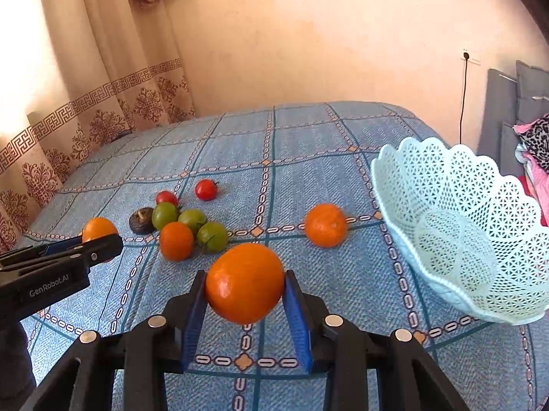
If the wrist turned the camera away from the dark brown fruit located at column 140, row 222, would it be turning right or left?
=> right
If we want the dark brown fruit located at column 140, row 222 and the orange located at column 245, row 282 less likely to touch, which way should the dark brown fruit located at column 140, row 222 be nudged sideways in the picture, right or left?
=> left
